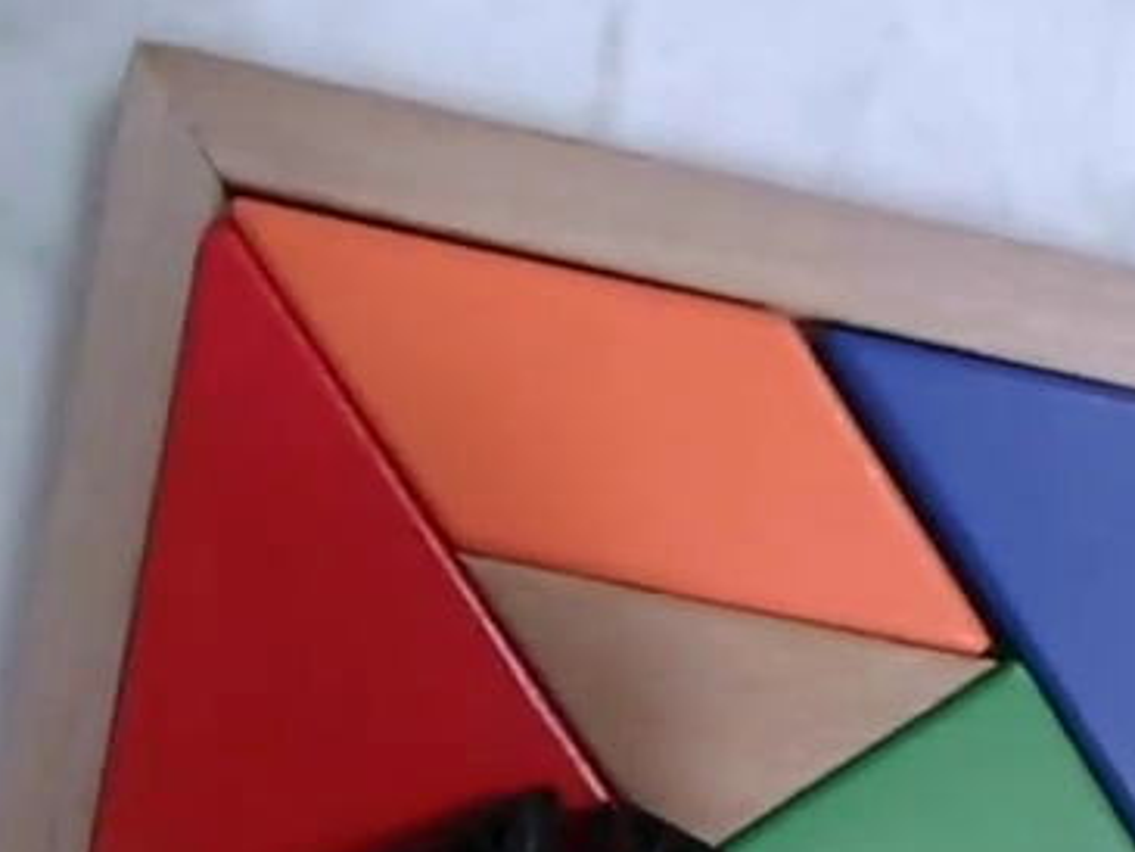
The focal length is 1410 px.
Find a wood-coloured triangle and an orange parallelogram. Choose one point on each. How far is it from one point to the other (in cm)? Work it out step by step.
Wood-coloured triangle: at (713, 688), depth ≈ 12.4 cm
Orange parallelogram: at (601, 427), depth ≈ 12.1 cm
Gap across the image ≈ 2.5 cm
Depth gap = 12.4 - 12.1 = 0.3 cm
Straight-line distance = sqrt(gap across the image^2 + depth gap^2) = sqrt(2.5^2 + 0.3^2) = 2.5 cm
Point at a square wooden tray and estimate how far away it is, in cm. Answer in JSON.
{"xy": [772, 225], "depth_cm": 12.0}
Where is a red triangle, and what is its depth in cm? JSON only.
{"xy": [290, 663], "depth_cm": 12.4}
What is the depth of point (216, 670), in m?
0.125
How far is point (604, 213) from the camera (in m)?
0.120
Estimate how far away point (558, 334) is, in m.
0.120
